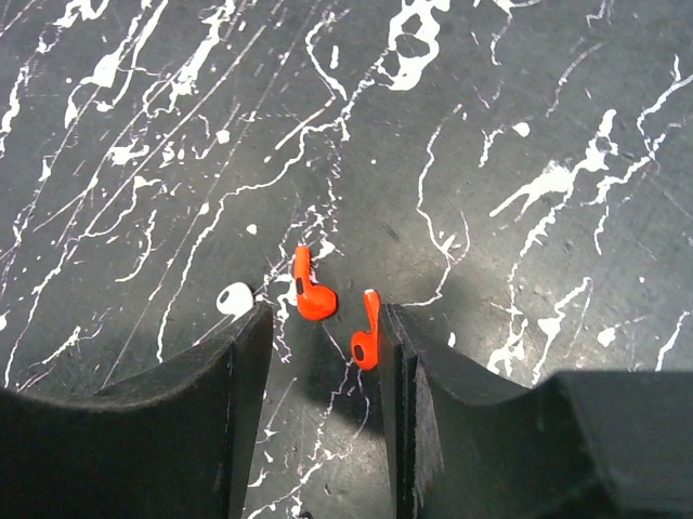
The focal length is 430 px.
> Which is farther away in this picture, the surface at (512, 199) or the surface at (231, 422)? Reply in plain English.
The surface at (512, 199).
> In the actual world, the surface at (470, 301) is how far from the surface at (1, 377)? No need to be exact. Reply in plain English.
It comes to 9 inches.
> Can you see whether the surface at (251, 503) or the surface at (49, 58) is farther from the camera? Reply in plain English.
The surface at (49, 58) is farther.
> The surface at (345, 373) and the surface at (1, 377): which is further from the camera? Reply in plain English.
The surface at (1, 377) is farther.
> Tell me how far into the scene the surface at (470, 301) sits, measured from the camera. No need to be exact. Reply in plain English.
Approximately 7 inches.
